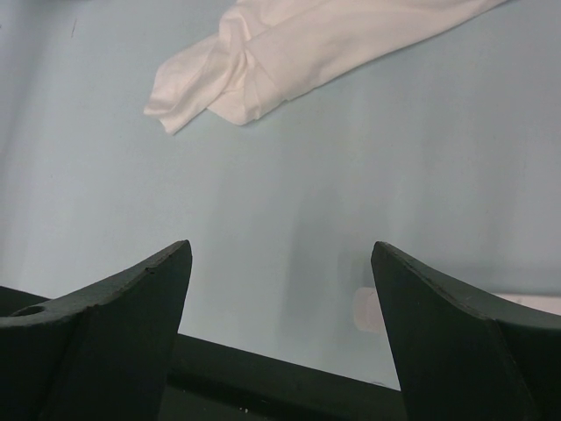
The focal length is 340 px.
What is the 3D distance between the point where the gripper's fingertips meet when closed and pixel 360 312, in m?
0.11

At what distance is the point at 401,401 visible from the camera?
0.23m

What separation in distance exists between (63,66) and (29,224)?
0.629 feet

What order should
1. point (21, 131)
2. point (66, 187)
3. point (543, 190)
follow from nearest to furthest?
point (543, 190) → point (66, 187) → point (21, 131)

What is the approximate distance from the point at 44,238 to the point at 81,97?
0.16m

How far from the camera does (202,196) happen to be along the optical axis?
1.020 feet

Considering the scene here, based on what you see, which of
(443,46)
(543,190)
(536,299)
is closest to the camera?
(536,299)

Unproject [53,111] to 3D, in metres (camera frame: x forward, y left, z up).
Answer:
(0.395, 0.270, 0.118)

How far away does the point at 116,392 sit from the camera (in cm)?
8.5

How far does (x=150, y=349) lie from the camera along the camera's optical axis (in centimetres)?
10.5

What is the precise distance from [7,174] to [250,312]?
1.132ft

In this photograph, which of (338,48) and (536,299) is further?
(338,48)

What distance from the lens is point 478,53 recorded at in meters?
0.26

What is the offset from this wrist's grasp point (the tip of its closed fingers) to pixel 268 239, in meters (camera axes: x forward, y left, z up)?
(0.134, 0.012, -0.005)

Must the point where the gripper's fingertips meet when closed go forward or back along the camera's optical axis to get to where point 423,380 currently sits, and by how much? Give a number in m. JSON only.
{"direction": "back", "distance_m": 0.053}

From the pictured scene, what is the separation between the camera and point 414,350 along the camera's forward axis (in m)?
0.10

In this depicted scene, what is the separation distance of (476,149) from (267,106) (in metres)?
0.17

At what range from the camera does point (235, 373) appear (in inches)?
10.75

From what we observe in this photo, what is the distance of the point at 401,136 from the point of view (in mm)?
267

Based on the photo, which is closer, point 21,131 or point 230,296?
point 230,296

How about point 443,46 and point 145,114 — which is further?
point 145,114

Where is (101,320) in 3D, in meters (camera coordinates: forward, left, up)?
(0.077, 0.042, -0.024)

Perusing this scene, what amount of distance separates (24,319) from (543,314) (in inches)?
4.31

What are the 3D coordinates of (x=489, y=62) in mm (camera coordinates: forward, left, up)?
(258, -156, 114)

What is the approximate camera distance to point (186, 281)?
0.469 feet

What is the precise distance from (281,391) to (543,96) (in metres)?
0.29

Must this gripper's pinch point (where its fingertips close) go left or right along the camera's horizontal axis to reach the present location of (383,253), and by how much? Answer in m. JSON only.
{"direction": "right", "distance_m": 0.040}
